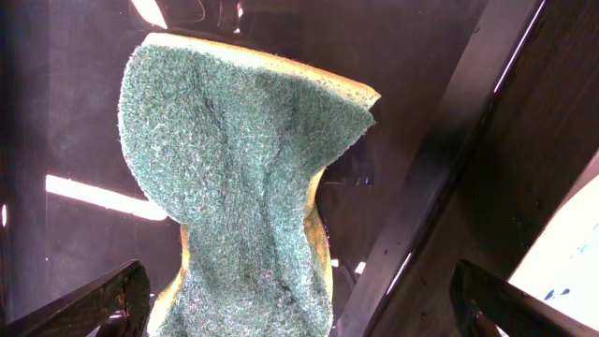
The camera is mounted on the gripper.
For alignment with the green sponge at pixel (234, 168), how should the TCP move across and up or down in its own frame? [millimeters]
left 18 mm; up 34 mm
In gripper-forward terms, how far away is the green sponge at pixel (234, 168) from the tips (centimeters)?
0.6 cm
